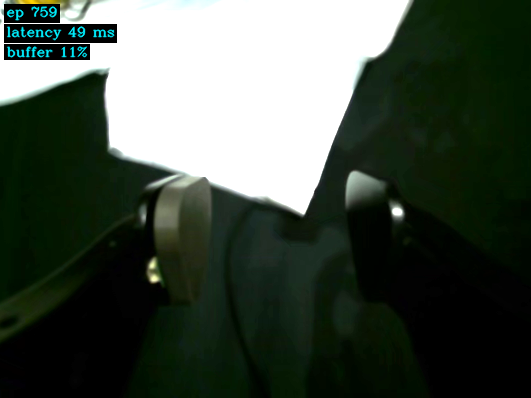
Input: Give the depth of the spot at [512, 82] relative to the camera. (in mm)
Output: The scene depth at the spot at [512, 82] is 184 millimeters.
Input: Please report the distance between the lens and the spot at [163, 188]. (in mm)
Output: The camera sees the spot at [163, 188] at a depth of 81 millimeters.
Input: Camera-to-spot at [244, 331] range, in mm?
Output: The estimated depth of the spot at [244, 331] from the camera is 204 millimeters.
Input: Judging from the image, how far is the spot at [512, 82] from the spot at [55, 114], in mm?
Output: In the real scene, the spot at [512, 82] and the spot at [55, 114] are separated by 311 millimeters, point to point.
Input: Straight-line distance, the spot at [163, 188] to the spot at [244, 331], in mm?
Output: distance from the spot at [163, 188] to the spot at [244, 331] is roughly 154 millimeters
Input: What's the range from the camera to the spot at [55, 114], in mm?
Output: In this image, the depth of the spot at [55, 114] is roughly 224 millimeters.
